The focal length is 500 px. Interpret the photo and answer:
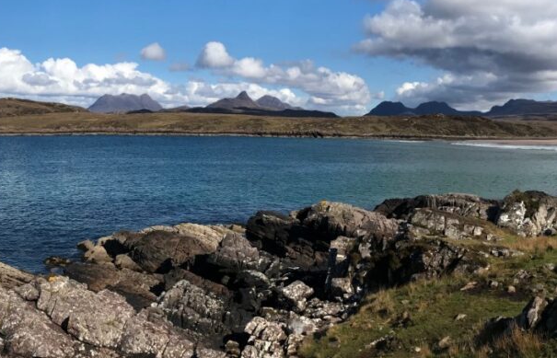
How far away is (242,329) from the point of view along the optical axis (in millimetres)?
27121

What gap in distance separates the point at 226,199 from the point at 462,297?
53.9m

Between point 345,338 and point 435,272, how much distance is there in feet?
25.3

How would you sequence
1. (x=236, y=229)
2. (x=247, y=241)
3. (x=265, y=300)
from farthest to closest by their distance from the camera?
(x=236, y=229)
(x=247, y=241)
(x=265, y=300)

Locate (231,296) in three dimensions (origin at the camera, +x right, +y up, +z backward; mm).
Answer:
(-3152, -7825, -33064)

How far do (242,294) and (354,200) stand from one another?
4724cm

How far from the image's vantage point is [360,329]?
24.5m

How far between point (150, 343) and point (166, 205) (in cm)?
4785

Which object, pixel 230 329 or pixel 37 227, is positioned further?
pixel 37 227

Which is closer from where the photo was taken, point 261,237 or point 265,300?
point 265,300

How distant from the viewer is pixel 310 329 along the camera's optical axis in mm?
26486

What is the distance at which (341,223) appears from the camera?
45207 mm

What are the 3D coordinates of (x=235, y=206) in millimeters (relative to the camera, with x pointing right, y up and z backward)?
(-6188, -3938, -70301)

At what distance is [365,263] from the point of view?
33020mm

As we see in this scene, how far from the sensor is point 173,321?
27071 mm

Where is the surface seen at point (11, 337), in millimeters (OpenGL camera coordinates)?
(-11222, -6663, -20478)

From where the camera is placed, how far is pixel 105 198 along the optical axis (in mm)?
75207

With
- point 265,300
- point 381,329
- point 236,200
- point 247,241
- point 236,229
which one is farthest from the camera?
point 236,200

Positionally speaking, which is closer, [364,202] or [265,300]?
[265,300]

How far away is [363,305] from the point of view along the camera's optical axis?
28.2 m

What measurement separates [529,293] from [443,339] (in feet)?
21.4

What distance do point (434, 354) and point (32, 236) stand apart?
45.8 meters

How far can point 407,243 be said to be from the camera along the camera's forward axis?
105ft
